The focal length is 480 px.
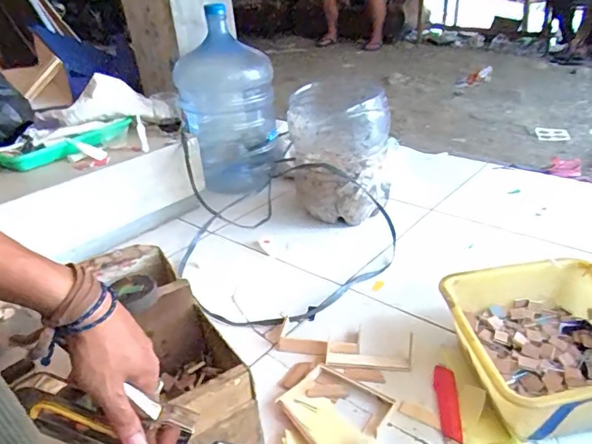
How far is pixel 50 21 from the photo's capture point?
1.723 meters

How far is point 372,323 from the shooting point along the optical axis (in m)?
0.845

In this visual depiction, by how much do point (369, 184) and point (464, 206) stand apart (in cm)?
33.5

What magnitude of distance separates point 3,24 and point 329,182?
1.366m

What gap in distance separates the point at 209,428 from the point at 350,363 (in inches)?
11.05

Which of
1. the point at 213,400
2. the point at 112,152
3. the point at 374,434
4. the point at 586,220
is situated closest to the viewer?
the point at 213,400

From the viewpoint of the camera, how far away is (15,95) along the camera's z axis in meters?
1.106

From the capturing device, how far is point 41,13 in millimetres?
1713

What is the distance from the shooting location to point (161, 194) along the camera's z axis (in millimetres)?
1169

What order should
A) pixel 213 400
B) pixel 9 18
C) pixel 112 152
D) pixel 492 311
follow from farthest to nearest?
pixel 9 18, pixel 112 152, pixel 492 311, pixel 213 400

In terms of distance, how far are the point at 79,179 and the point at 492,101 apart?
2.002 m

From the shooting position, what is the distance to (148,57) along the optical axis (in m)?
1.466

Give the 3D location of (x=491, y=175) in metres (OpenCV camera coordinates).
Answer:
(0.576, -0.137, 1.362)

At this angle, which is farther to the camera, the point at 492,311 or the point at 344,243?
the point at 344,243

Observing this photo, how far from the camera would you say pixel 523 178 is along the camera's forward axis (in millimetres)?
1276

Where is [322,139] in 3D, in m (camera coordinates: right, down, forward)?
(0.064, -0.199, 1.145)

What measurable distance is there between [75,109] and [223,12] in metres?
0.432

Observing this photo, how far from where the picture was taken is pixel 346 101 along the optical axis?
1.176m

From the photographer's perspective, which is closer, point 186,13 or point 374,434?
point 374,434

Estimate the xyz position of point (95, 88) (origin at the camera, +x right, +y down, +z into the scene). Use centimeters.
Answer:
(-46.3, -31.1, 115.2)

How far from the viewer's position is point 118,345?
419 millimetres

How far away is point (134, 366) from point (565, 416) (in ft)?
1.700
